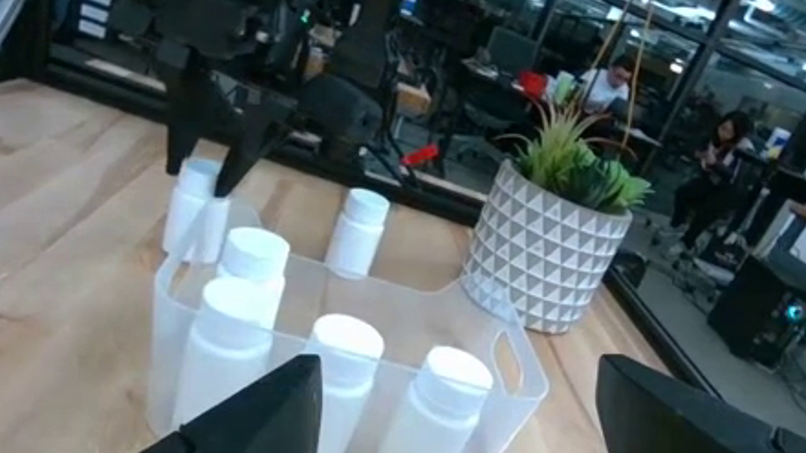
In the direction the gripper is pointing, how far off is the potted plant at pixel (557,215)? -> Around 40.2 centimetres
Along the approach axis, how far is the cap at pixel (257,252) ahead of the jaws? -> Around 17.9 centimetres
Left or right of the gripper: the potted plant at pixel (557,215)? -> Right
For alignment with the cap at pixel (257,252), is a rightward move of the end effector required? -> No
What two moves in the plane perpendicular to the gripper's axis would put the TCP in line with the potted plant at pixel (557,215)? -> 10.9 centimetres to the right and 6.6 centimetres down
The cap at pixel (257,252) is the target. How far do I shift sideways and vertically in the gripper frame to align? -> 8.7 centimetres to the left and 3.0 centimetres down
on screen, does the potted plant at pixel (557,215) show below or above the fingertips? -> Above
